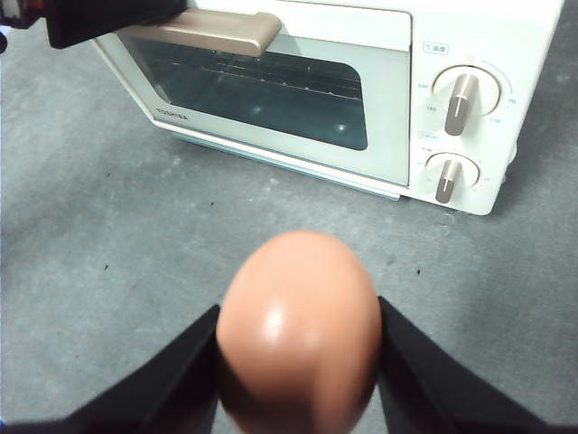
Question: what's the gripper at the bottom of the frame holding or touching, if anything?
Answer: It's holding a smooth, brown, egg-shaped object between its dark fingers.

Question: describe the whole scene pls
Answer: A white Toshiba toaster oven sits on a mottled grey surface, with its door shut and two control knobs on the right of its front. At the bottom, dark gripper fingers are around a brown, egg-shaped object. Another dark object, partly out of frame, is at the top left by the oven's handle.

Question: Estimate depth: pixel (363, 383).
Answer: 91mm

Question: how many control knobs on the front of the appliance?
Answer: Two knobs

